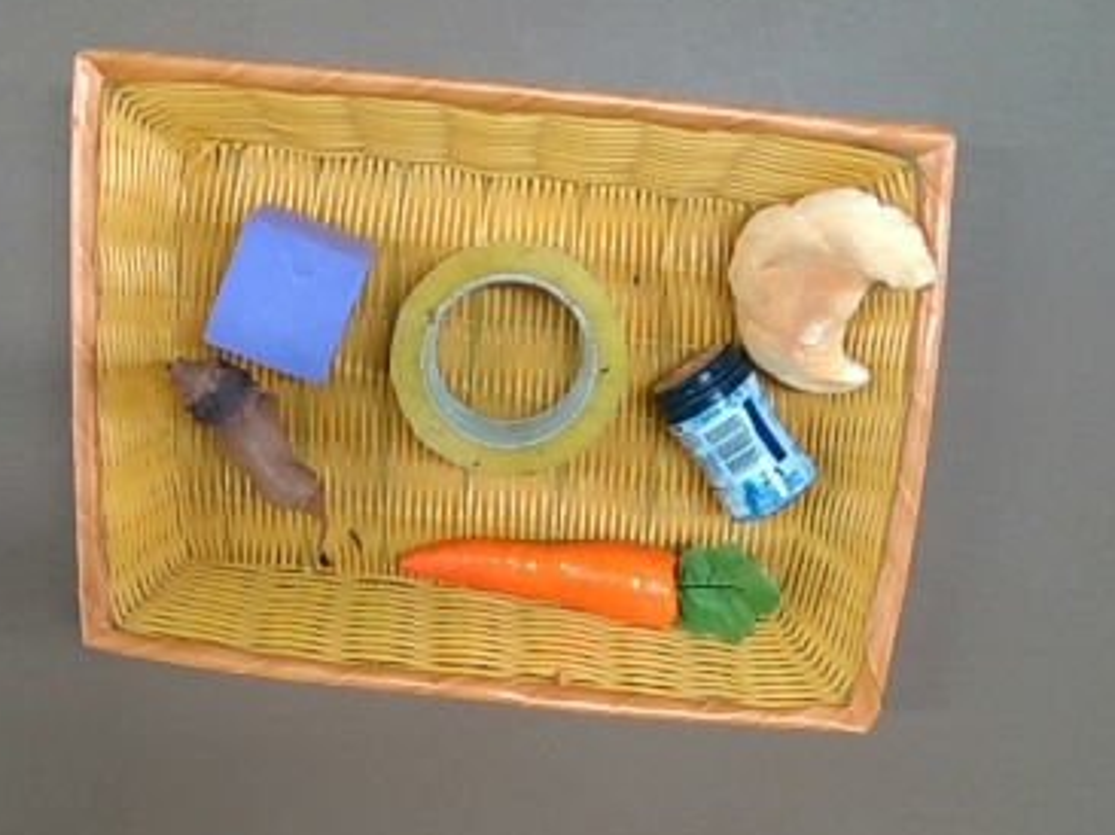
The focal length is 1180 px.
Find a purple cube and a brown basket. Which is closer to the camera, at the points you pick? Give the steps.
Purple cube: pixel (293, 281), depth ≈ 53.3 cm
Brown basket: pixel (199, 574), depth ≈ 61.4 cm
Comparison: 53.3 < 61.4
Closer to the camera: purple cube
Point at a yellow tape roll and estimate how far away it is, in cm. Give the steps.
Location: (537, 443)
Edge pixels: (391, 359), (626, 359)
Apparent size = 626 - 391 = 235 px
Actual size ≈ 11.1 cm
Depth = focal length × actual size / apparent size = 1180 × 11.1 / 235 = 55.7 cm
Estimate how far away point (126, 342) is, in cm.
56.0
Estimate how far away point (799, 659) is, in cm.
59.1
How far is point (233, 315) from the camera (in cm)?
53.7
